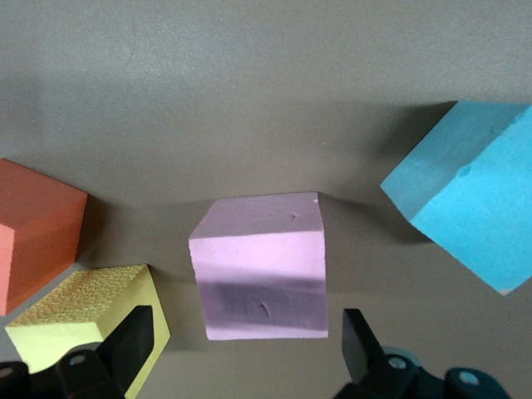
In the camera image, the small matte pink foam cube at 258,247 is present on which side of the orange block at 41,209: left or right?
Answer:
right
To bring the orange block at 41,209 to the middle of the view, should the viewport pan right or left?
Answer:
left
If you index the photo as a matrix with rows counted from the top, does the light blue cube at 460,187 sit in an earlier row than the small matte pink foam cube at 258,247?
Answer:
yes
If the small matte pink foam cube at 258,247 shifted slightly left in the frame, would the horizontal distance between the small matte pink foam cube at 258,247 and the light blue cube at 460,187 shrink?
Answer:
no
